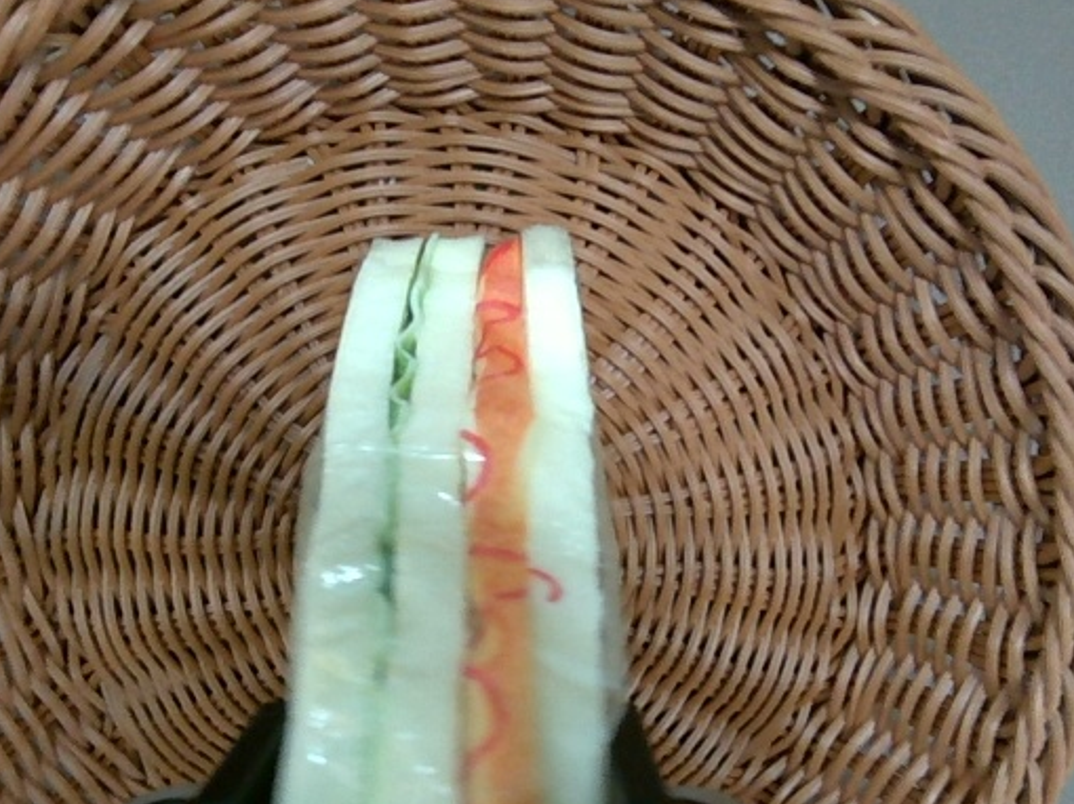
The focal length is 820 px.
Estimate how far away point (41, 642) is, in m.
0.219
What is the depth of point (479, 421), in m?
0.151
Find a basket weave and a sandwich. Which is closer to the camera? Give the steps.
Basket weave: at (87, 407), depth ≈ 21.0 cm
Sandwich: at (449, 575), depth ≈ 14.0 cm
Depths: 14.0 < 21.0
Closer: sandwich
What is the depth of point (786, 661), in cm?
22.0
